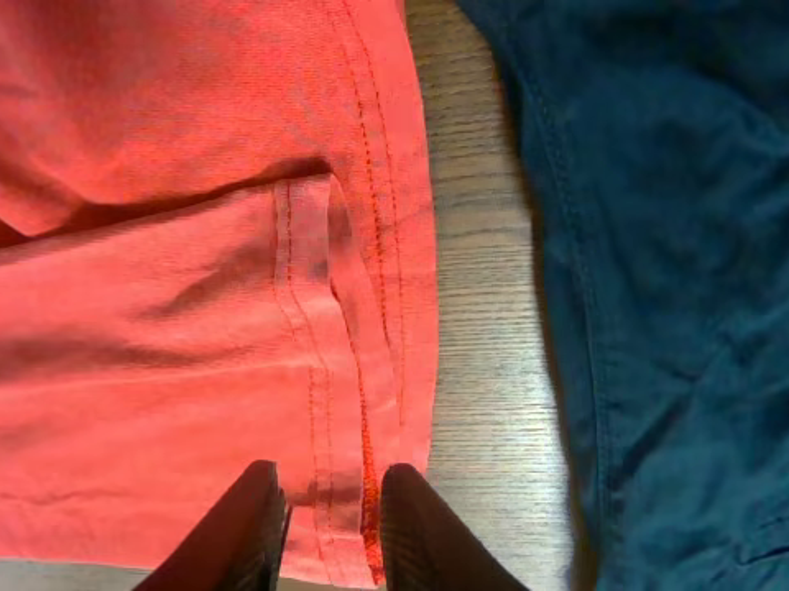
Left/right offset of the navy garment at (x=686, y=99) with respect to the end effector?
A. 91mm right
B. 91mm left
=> A
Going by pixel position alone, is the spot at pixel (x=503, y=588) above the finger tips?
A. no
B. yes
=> A
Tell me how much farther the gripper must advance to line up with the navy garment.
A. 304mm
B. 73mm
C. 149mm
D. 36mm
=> B
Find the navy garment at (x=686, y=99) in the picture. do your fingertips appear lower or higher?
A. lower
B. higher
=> A
